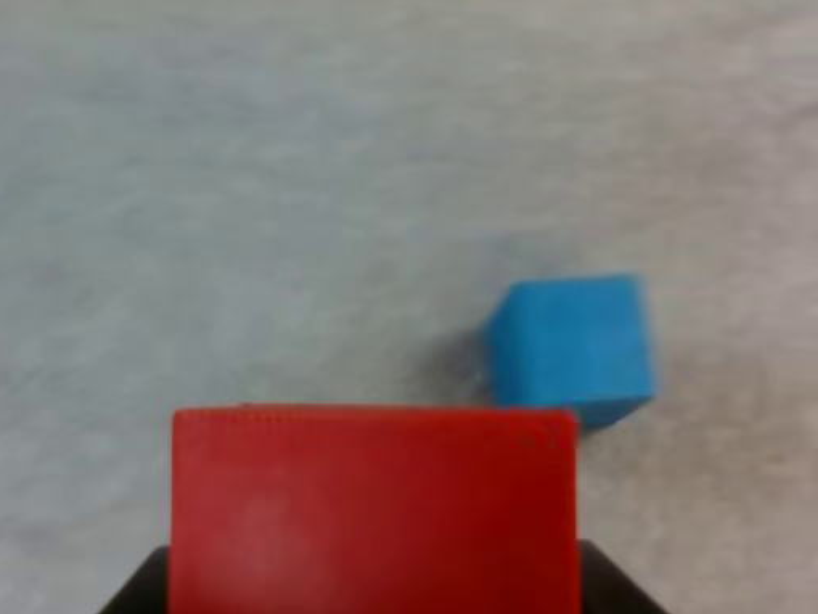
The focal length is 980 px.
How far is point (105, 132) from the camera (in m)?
0.346
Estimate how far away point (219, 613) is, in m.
0.092
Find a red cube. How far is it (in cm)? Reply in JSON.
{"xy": [376, 552], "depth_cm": 9.2}
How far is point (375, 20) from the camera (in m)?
0.365
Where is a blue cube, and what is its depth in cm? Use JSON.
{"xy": [572, 349], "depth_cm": 29.0}
